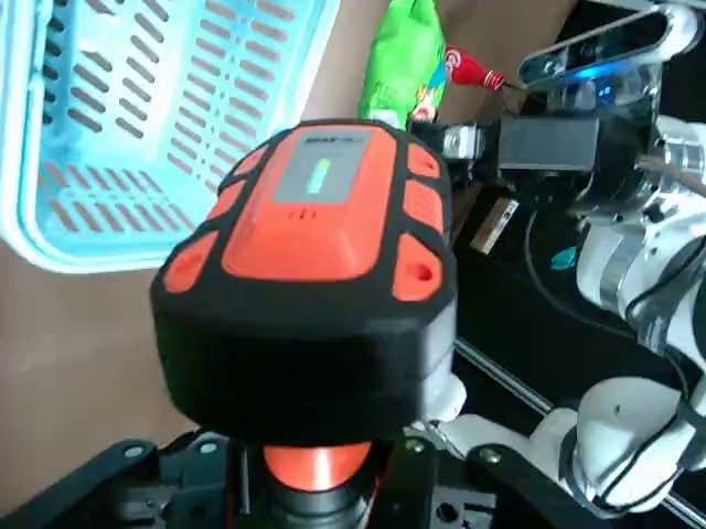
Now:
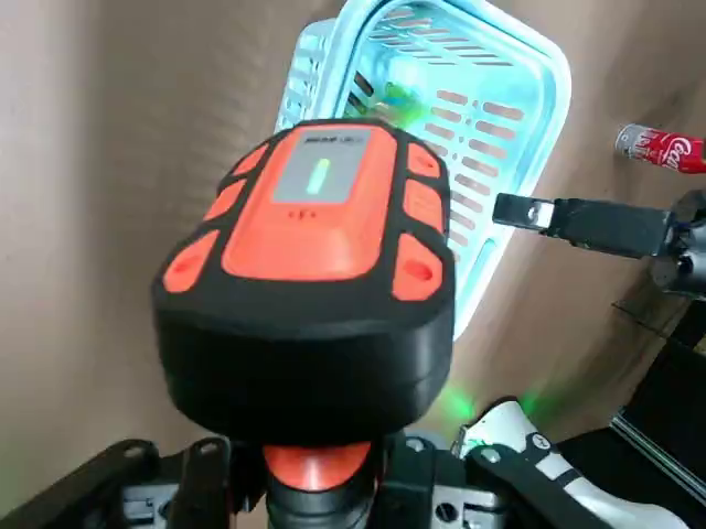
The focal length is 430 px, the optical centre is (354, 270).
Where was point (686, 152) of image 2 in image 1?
[457, 64]
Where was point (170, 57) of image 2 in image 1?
out of view
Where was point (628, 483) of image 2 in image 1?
hidden
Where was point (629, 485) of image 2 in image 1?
hidden
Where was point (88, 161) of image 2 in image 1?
out of view
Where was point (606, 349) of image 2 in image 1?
hidden
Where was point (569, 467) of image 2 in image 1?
hidden
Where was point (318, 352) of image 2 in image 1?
on the gripper
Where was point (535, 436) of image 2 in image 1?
hidden
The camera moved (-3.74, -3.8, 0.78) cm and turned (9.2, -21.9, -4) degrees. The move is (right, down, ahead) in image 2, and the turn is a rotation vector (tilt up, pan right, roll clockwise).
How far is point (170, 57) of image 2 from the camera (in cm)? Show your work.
Same point in image 1: out of view, so can't triangulate
Depth by eye ≈ 38.0 cm
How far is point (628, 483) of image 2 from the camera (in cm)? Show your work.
Same point in image 1: hidden, so can't triangulate
Depth by eye ≈ 123.1 cm
